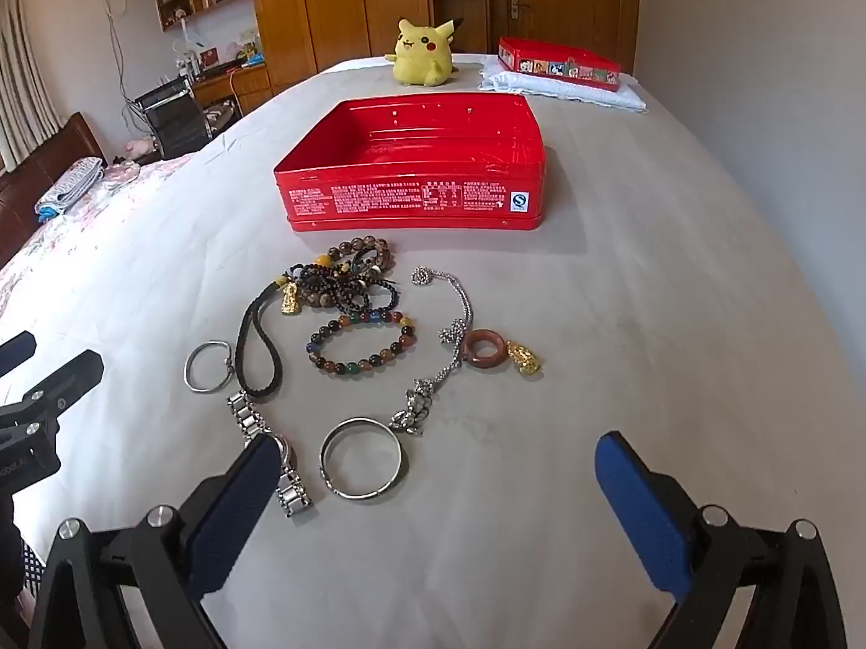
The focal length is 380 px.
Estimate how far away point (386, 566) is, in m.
0.165
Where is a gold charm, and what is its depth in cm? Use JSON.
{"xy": [525, 360], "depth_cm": 23.5}
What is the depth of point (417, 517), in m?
0.182
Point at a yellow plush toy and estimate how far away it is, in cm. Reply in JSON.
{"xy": [422, 61], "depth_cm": 63.9}
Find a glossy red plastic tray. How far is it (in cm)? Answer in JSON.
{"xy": [325, 181], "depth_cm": 31.0}
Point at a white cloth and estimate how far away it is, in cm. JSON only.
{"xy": [494, 584], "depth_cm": 15.6}
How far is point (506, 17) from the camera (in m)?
1.902
